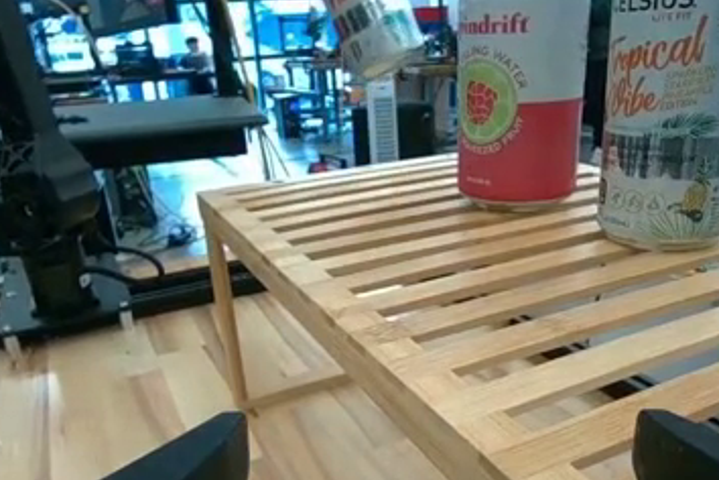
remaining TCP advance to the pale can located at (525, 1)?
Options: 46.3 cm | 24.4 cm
24.4 cm
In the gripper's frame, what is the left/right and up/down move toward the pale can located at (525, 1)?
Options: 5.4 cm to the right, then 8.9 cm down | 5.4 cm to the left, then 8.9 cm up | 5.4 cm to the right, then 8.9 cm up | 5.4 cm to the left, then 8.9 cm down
5.4 cm to the right, then 8.9 cm up
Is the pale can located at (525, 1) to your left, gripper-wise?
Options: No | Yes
No
